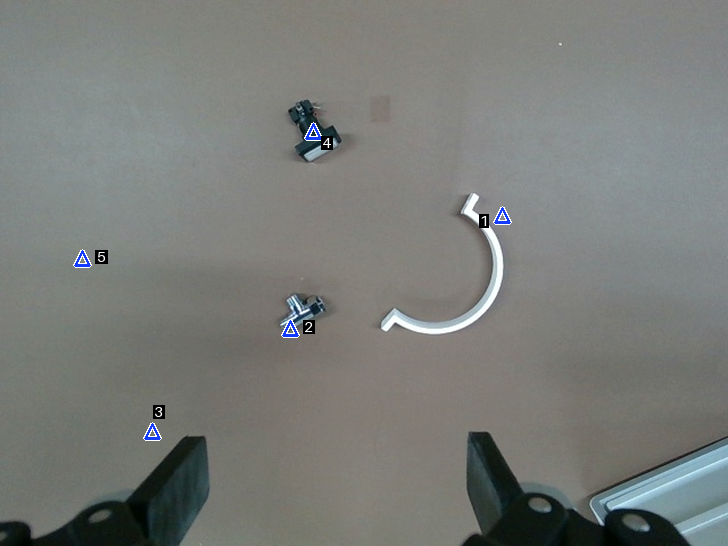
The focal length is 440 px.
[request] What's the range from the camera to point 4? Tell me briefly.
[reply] 50 centimeters or so.
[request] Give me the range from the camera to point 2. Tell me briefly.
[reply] 55 centimeters from the camera.
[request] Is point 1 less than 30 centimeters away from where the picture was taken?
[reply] No
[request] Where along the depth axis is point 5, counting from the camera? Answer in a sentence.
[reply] The depth is 56 centimeters.
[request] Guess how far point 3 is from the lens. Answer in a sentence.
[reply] The depth is 59 centimeters.
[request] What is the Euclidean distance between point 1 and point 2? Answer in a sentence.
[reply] It comes to 29 centimeters.
